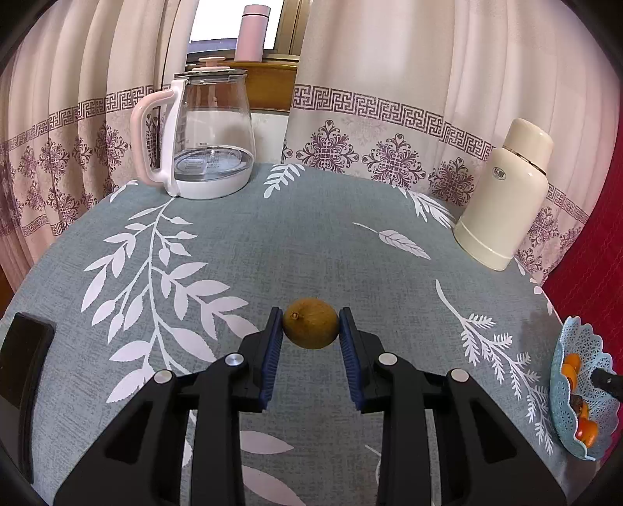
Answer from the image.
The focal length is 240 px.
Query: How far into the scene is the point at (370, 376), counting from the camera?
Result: about 72 mm
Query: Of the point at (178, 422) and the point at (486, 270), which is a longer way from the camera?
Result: the point at (486, 270)
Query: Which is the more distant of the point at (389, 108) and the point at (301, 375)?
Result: the point at (389, 108)
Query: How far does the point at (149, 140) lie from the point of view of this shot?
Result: about 416 mm
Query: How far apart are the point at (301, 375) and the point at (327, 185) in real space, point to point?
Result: about 323 mm
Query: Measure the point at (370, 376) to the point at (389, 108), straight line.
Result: about 510 mm
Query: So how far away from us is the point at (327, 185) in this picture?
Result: about 400 mm
